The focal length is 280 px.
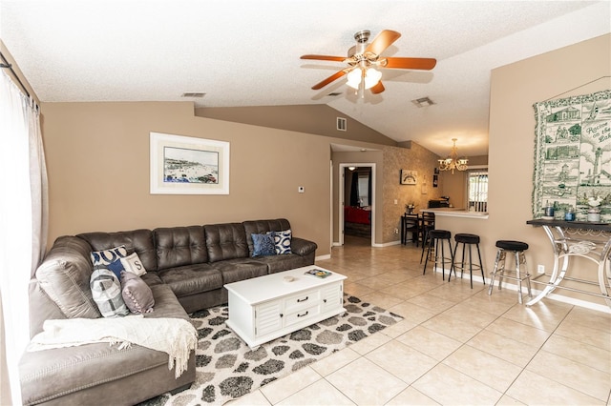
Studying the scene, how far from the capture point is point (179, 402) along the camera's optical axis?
1.92 meters

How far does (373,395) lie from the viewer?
1973 millimetres

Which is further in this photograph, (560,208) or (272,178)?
(272,178)

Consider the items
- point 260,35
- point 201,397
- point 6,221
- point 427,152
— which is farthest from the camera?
point 427,152

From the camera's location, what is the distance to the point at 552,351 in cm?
250

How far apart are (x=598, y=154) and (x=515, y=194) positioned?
0.95 meters

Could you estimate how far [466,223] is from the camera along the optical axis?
463cm

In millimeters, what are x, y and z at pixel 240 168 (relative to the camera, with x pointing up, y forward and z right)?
(581, 4727, -1091)

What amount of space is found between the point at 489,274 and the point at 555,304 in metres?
0.87

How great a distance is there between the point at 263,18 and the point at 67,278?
2460 mm

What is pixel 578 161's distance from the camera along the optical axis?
3.48 meters

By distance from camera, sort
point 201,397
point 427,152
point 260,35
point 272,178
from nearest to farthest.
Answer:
1. point 201,397
2. point 260,35
3. point 272,178
4. point 427,152

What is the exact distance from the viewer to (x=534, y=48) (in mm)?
3596

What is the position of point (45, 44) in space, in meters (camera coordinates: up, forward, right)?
(1.18, 2.11, -1.94)

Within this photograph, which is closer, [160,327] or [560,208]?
[160,327]

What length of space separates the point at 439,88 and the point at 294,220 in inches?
135

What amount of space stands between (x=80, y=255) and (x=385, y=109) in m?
5.50

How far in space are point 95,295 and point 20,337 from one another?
45cm

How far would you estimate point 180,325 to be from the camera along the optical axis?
2098 millimetres

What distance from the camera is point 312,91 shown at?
474 centimetres

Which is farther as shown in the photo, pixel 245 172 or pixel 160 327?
pixel 245 172

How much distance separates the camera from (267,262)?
392 cm

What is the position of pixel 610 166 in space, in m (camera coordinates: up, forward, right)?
(0.42, 3.26, 3.51)
